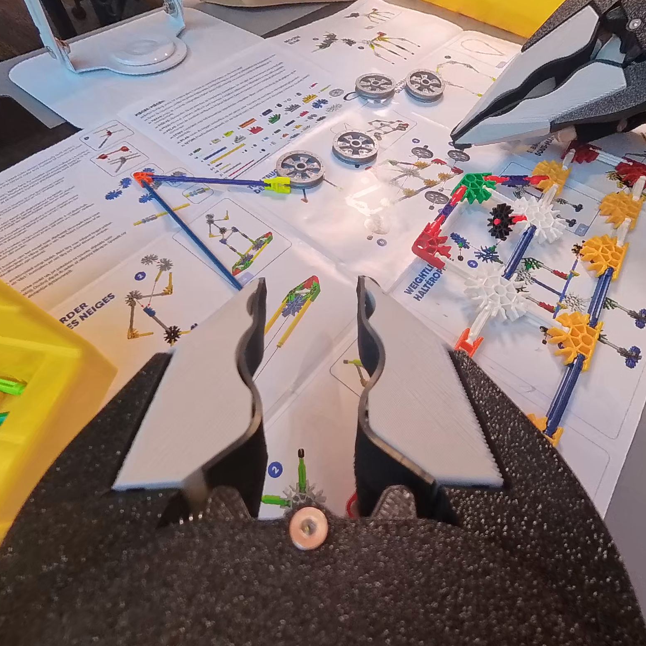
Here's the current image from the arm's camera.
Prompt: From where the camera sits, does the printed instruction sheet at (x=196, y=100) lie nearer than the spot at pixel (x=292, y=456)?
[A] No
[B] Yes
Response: [A]

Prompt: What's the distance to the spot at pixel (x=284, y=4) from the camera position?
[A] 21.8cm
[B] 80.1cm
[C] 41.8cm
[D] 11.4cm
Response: [C]

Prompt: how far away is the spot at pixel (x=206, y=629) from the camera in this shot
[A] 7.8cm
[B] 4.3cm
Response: [B]

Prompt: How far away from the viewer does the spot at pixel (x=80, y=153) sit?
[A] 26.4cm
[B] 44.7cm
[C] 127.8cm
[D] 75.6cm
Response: [A]

